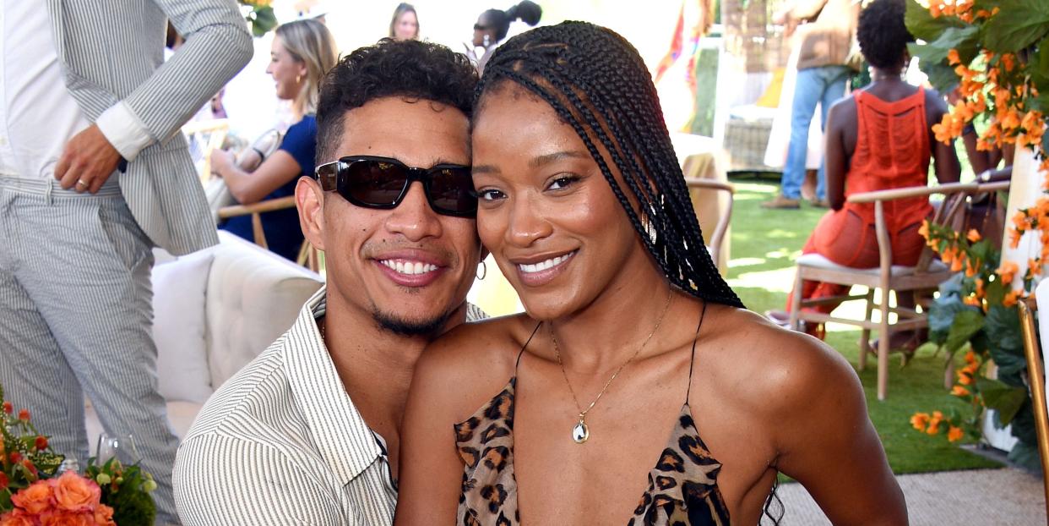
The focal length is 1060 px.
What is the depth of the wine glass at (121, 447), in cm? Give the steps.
Edges: (95, 455), (140, 455)
Real size ≈ 12.3 cm
Apparent size = 140 - 95 = 45 px
Depth = focal length × real size / apparent size = 1060 × 12.3 / 45 = 289.7 cm
